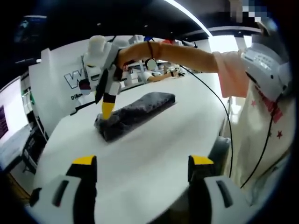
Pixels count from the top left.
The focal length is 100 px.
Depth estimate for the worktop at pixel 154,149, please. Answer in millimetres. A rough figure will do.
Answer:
The depth is 210 millimeters.
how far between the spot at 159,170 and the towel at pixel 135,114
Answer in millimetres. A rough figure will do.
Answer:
207 millimeters or so.
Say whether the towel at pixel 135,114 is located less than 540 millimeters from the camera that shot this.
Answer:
Yes.
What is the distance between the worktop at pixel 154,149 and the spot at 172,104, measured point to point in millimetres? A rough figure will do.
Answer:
The distance is about 280 millimeters.
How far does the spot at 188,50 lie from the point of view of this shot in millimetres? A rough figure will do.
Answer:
That's 225 millimeters.
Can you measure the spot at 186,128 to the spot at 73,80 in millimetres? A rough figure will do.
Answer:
Estimated: 2901 millimeters.
